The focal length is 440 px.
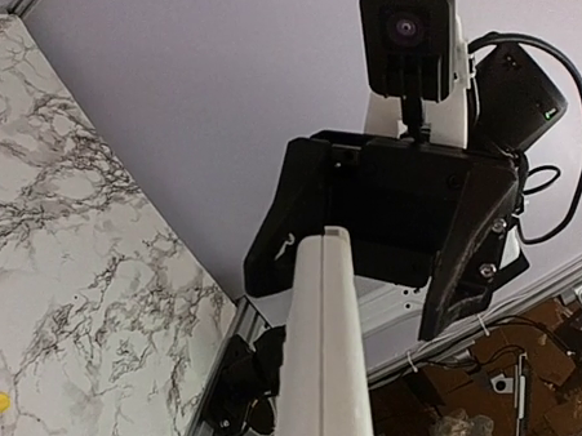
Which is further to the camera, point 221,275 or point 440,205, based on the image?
point 221,275

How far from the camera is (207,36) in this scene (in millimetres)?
674

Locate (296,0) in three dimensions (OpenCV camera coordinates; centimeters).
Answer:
(0.4, -34.7, 64.0)

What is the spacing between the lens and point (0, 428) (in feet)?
0.99

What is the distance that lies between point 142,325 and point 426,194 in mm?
475

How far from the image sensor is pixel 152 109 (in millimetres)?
721

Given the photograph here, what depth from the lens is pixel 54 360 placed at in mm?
402

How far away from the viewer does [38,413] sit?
0.35 meters

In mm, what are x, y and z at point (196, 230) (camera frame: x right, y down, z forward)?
(-170, 21, 778)

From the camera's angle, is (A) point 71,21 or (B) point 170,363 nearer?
(B) point 170,363

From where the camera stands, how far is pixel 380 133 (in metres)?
0.21

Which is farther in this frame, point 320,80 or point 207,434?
point 320,80

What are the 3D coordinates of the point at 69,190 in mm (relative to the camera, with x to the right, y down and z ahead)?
(-317, -45, 570)

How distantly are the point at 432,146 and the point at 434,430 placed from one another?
205.3 centimetres

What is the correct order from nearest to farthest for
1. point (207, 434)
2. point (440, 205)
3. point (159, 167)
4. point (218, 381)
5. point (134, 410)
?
point (440, 205) → point (134, 410) → point (207, 434) → point (218, 381) → point (159, 167)

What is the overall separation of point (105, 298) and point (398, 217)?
444 mm

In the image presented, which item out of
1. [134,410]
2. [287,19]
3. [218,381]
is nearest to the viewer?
[134,410]

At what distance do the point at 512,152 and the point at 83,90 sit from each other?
732 millimetres

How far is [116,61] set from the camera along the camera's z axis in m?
0.70

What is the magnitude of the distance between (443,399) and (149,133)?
2108 mm

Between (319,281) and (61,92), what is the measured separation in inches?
28.89

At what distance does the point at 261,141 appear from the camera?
0.72 metres

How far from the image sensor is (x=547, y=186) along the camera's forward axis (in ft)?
2.17
